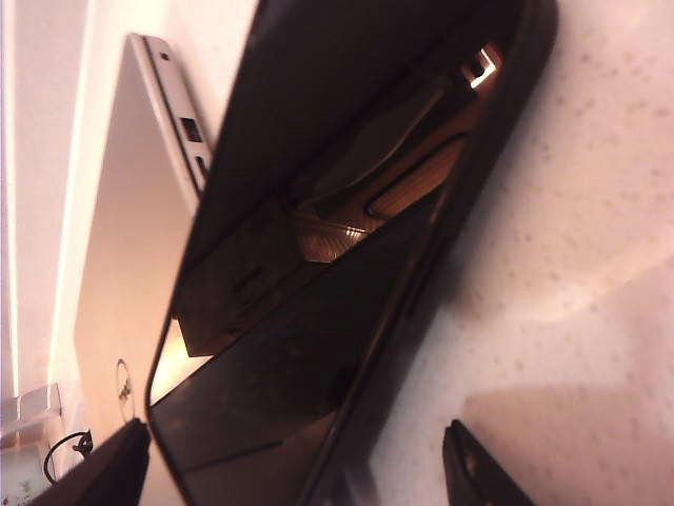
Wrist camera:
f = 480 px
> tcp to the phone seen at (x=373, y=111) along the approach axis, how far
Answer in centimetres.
4.4 cm
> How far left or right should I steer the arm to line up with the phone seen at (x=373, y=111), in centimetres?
1.5 cm right
